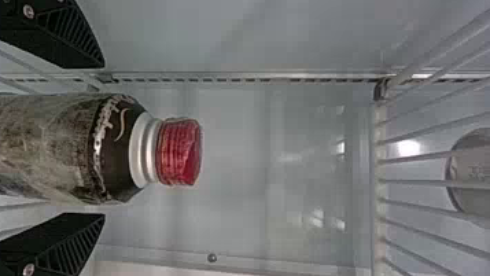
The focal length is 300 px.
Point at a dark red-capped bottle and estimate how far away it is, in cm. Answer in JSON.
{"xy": [43, 146], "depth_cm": 14.9}
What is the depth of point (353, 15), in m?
0.176
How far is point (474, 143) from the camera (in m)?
0.155
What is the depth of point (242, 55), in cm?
24.2
